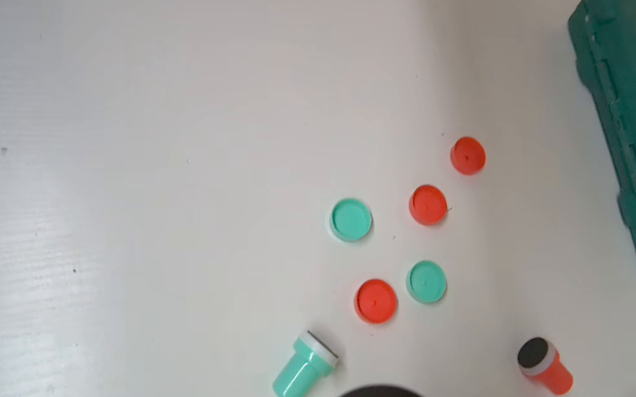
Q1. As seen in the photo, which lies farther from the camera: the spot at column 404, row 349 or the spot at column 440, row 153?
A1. The spot at column 440, row 153.

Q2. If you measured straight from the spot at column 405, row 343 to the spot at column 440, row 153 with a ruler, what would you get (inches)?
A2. 5.3 inches.

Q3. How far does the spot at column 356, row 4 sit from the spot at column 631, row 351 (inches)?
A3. 12.8 inches.

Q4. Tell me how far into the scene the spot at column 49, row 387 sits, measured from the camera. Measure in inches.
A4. 8.9 inches.

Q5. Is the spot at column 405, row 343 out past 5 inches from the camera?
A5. Yes.

